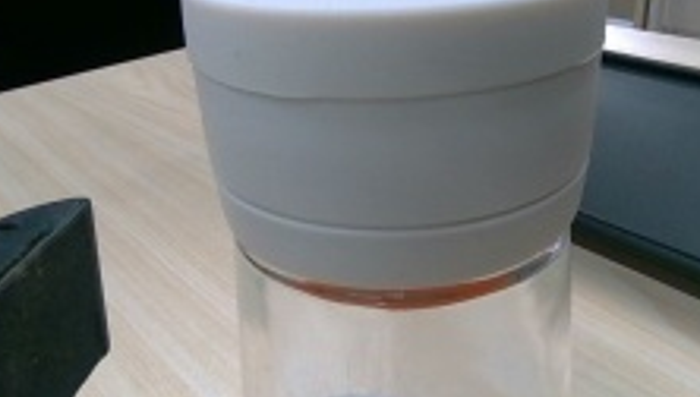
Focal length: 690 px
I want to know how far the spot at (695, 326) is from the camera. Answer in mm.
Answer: Maybe 232 millimetres.
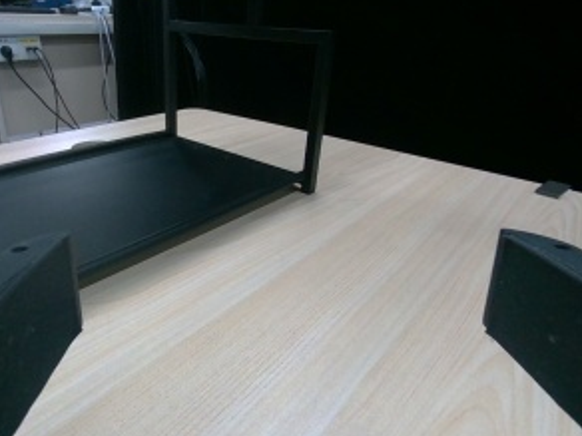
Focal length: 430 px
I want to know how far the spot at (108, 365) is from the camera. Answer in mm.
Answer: Maybe 198 millimetres.
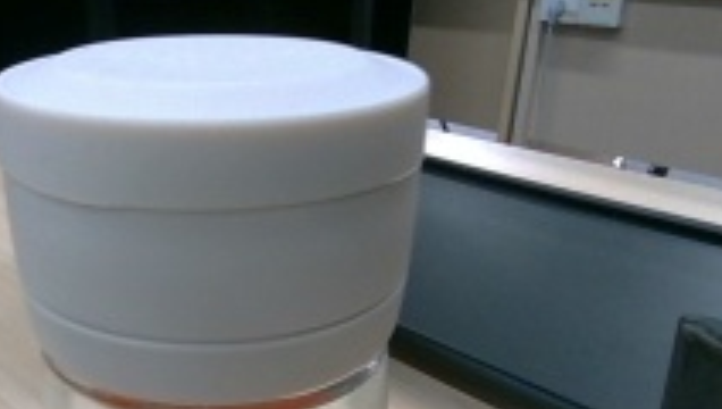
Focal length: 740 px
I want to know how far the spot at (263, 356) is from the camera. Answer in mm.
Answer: Maybe 82 millimetres.
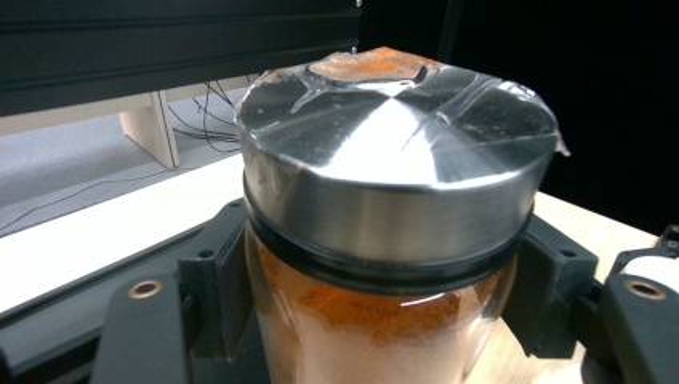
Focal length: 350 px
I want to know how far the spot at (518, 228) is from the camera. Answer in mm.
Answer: Maybe 63 millimetres.
